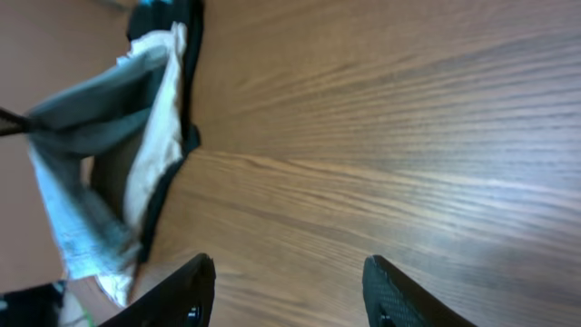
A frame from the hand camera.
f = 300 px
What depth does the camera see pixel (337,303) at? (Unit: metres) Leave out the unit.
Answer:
0.315
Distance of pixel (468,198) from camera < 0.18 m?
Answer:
No.
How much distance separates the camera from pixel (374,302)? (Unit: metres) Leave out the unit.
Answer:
0.084
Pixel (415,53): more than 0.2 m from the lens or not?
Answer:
Yes.
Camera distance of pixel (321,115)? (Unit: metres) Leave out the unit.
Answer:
0.362
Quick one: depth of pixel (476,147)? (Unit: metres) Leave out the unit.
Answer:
0.256
